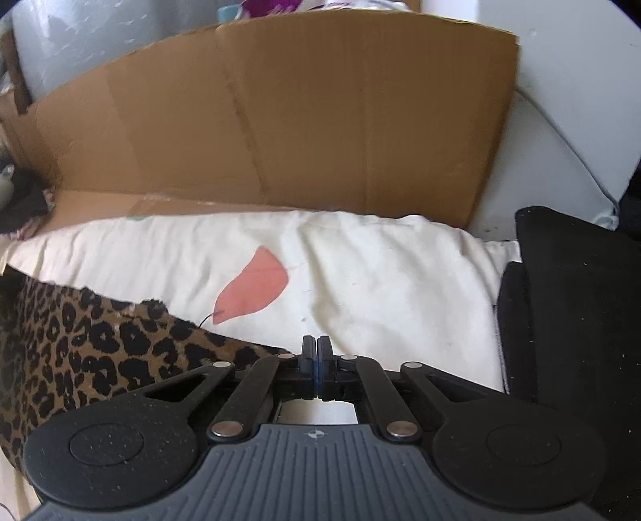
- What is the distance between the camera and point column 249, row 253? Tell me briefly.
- Point column 249, row 253 sits 26.7 cm from the camera.
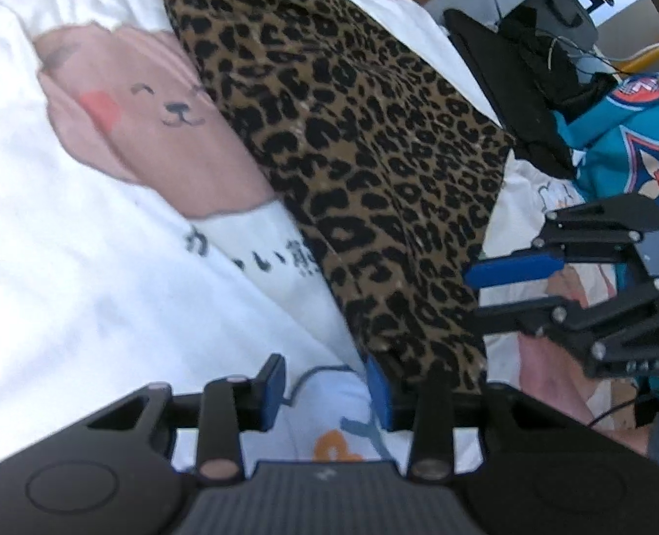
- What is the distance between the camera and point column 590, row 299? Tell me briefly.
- Point column 590, row 299 sits 36.2 cm from the camera.
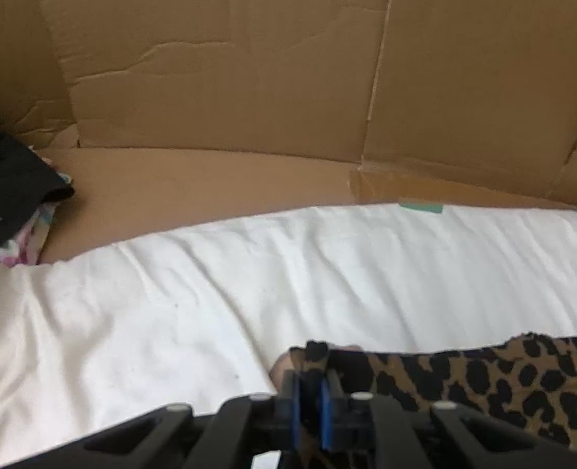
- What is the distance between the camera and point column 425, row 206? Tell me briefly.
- Point column 425, row 206 sits 29.2 cm from the camera.
